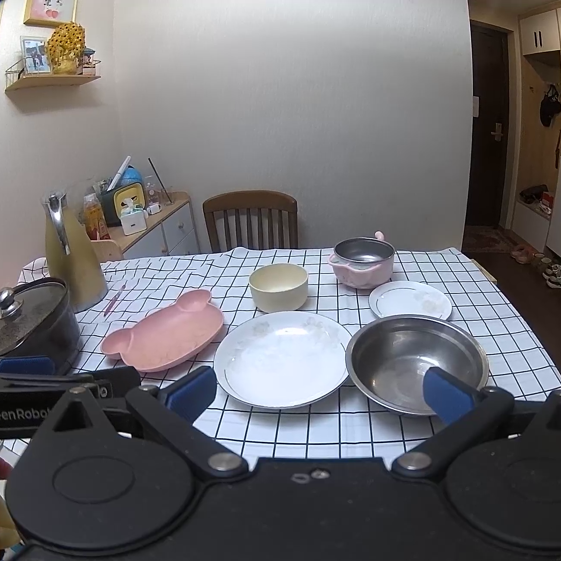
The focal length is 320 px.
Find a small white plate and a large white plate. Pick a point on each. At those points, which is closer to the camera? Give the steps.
Small white plate: pixel (410, 300), depth ≈ 59.9 cm
Large white plate: pixel (283, 358), depth ≈ 47.4 cm
Compare the depths: 47.4 < 59.9
Closer: large white plate
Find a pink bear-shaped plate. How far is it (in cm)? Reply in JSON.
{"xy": [166, 330], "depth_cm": 53.6}
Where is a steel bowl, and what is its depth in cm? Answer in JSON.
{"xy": [414, 360], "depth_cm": 46.2}
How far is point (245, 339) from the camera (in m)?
0.49
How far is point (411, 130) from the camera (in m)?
1.20
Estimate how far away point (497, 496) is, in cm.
4.2
